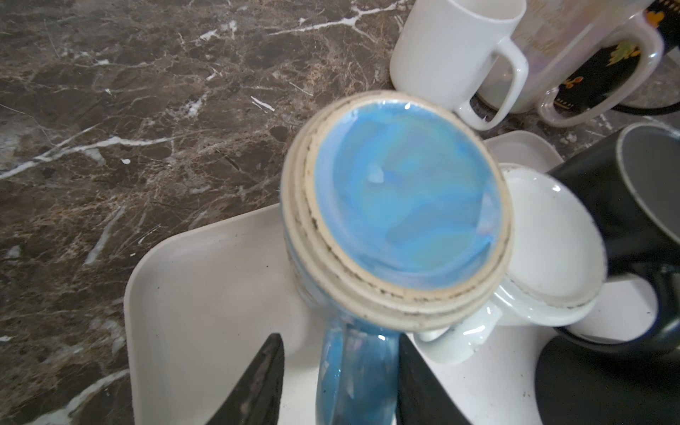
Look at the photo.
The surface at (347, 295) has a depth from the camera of 2.6 inches.
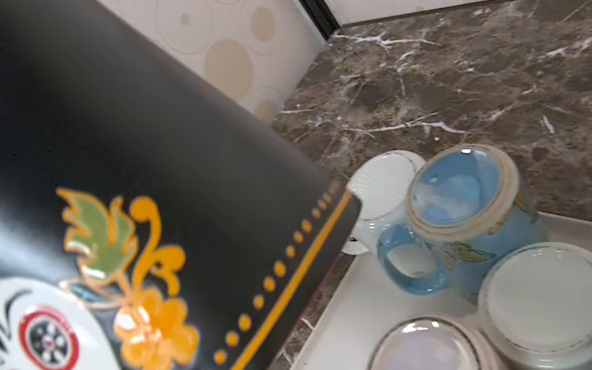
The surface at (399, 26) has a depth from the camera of 29.2 inches.
